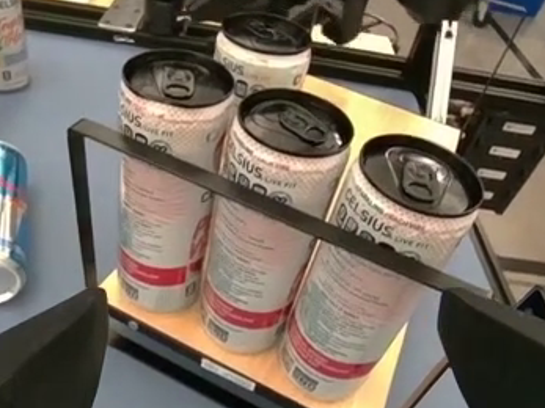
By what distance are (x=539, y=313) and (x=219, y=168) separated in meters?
0.291

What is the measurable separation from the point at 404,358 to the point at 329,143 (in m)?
0.233

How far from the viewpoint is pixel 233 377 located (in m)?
0.308

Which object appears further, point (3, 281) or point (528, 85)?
point (528, 85)

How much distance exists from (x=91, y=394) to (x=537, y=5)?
4.389 meters

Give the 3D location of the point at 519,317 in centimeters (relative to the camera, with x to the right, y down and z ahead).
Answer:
(4.2, 2.0, 9.0)

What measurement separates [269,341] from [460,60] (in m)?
3.307

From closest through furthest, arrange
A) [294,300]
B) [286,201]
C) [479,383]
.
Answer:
[479,383]
[286,201]
[294,300]

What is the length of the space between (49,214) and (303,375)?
271 millimetres

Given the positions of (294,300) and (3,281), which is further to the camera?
(3,281)

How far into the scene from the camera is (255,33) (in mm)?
301

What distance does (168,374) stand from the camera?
339 mm

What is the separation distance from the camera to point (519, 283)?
184.8cm

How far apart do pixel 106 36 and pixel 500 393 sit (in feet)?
2.308

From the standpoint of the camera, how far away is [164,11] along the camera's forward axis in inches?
25.90

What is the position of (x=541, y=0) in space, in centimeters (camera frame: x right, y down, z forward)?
(187.1, -142.5, 377.0)

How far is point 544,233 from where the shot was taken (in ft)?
6.968

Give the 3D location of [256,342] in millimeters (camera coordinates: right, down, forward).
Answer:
(-10, 83, 299)

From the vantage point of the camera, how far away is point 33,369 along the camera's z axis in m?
0.069

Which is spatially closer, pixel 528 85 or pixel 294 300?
pixel 294 300

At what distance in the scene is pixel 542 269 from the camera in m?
1.941

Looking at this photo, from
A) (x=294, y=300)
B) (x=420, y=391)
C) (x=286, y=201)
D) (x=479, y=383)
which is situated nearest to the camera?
(x=479, y=383)

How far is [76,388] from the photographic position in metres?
0.084
